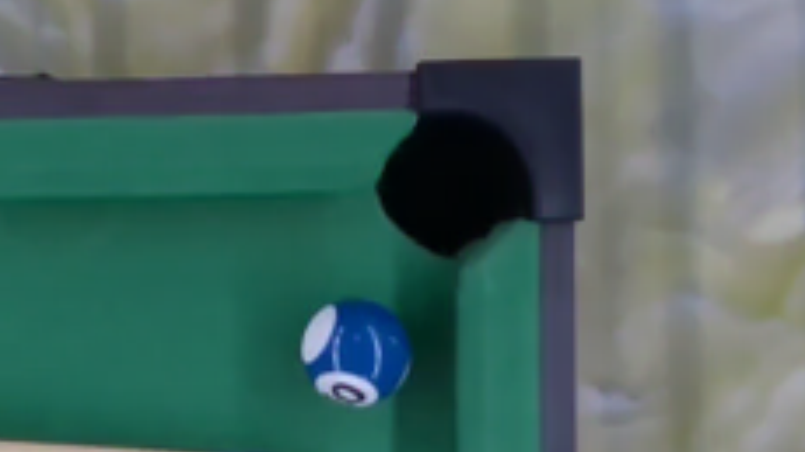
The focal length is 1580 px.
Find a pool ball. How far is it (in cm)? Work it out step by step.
Position in the image: (355, 338)
Opposite edges: (302, 353), (407, 353)
Span in pixels = 407 - 302 = 105 px
Actual span ≈ 2.5 cm
Distance = focal length · actual span / span in pixels = 1580 · 2.5 / 105 = 37.6 cm
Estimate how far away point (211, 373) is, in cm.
39.2
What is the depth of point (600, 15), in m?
0.45
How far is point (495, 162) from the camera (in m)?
0.38
